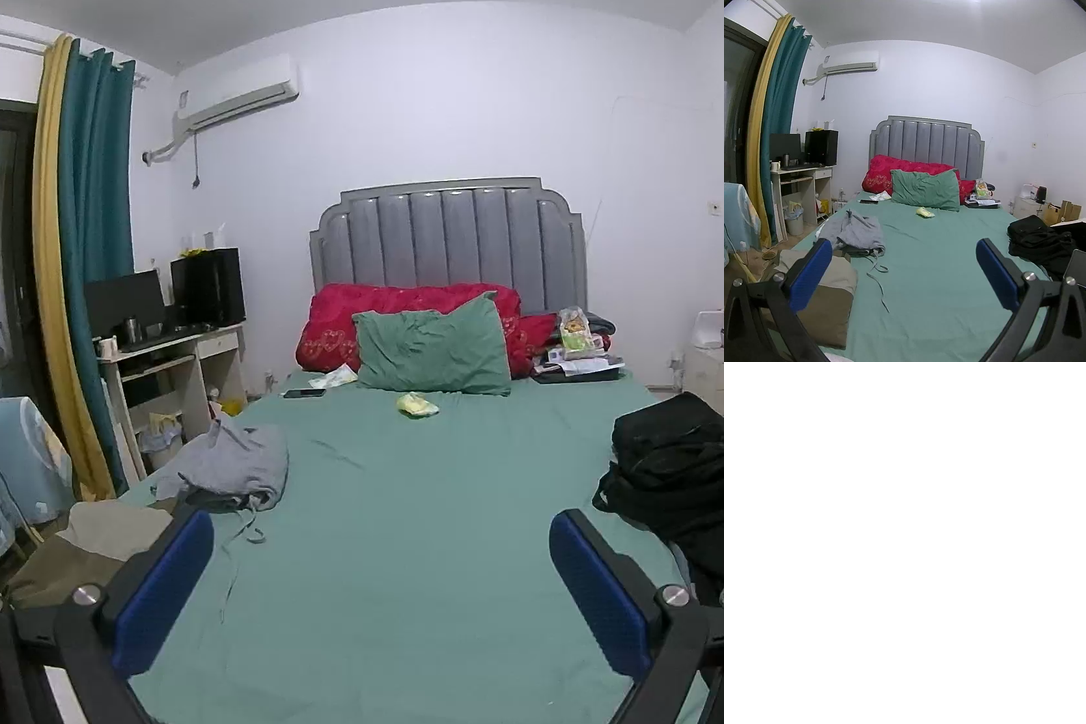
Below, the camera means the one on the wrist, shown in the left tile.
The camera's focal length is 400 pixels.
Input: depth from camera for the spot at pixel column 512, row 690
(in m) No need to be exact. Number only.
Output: 0.3
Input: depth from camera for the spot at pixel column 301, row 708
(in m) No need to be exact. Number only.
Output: 0.3
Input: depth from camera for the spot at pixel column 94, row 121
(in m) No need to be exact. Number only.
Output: 1.6
